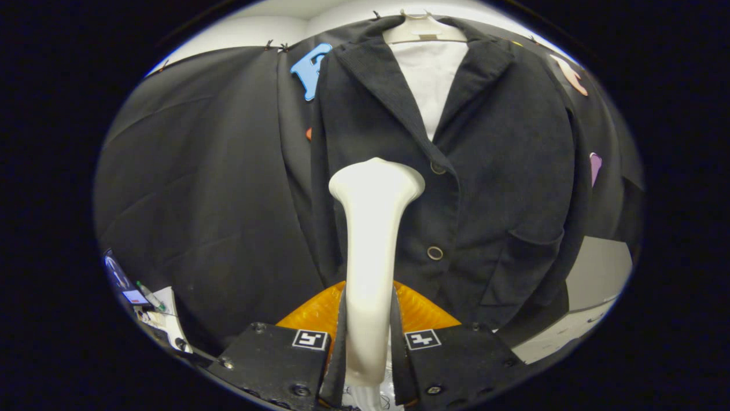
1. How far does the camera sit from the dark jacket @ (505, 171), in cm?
16.3 cm
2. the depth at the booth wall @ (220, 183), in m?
0.532 m
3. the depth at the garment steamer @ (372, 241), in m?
0.124 m
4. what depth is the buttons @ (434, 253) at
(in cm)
22.6 cm
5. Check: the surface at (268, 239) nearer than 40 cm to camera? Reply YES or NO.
NO
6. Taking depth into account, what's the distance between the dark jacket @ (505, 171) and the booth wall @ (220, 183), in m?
0.794 m
